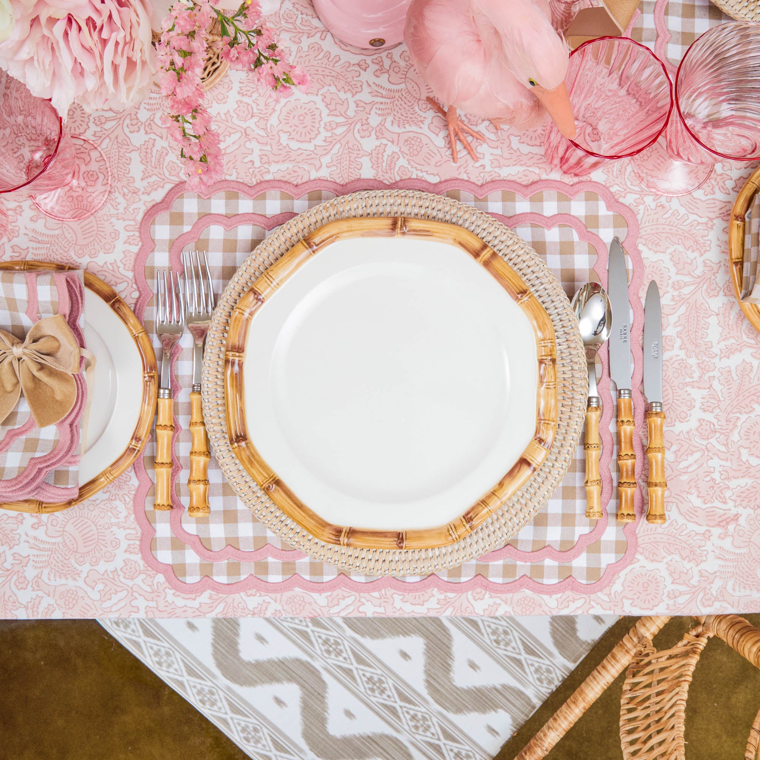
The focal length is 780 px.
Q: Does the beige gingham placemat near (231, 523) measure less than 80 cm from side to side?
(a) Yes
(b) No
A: (a)
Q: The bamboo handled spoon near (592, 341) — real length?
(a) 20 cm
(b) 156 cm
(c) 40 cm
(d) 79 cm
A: (a)
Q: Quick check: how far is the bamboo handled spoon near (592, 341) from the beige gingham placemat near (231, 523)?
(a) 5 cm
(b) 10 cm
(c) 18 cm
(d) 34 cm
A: (d)
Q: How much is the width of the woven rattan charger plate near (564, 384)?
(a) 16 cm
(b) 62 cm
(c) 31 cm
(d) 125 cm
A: (c)
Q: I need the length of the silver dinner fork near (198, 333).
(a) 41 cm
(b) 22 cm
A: (b)
